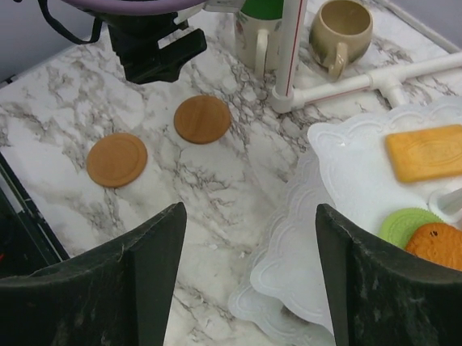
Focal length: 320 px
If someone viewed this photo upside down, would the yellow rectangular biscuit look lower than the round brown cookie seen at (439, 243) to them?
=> yes
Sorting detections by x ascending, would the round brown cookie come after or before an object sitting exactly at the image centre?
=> after
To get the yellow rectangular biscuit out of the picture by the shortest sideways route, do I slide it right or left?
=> right
